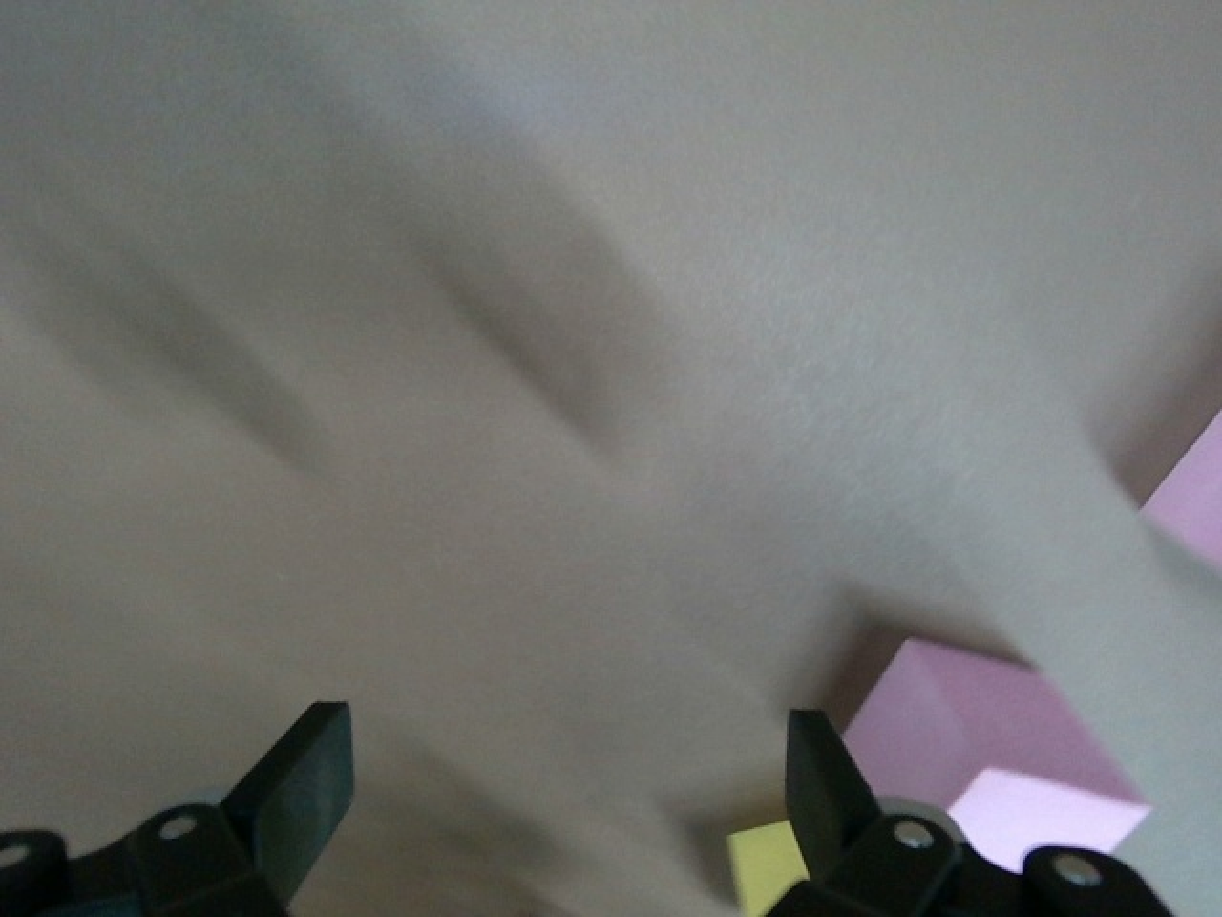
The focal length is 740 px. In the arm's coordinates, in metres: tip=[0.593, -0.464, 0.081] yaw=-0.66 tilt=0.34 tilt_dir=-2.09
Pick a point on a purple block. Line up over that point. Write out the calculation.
Purple block: pixel (965, 734)
Going straight down, the gripper lands at: (571, 547)
Offset right in the image ~ 0.118 m
Offset up in the image ~ -0.045 m
Image right, in the arm's axes = (cos(yaw), sin(yaw)) = (cos(-0.66), sin(-0.66)) = (0.790, -0.613)
Image up, in the arm's axes = (-sin(yaw), cos(yaw)) = (0.613, 0.790)
Move = offset right * image right + offset up * image up = 0.118 * (0.790, -0.613) + (-0.045) * (0.613, 0.790) = (0.066, -0.108) m
Goal = tip + move = (0.593, -0.464) + (0.066, -0.108) = (0.659, -0.572) m
Distance to move = sqrt(0.066**2 + (-0.108)**2) = 0.127 m
Lined up already (within 0.02 m)? 0.127 >= 0.02, so no
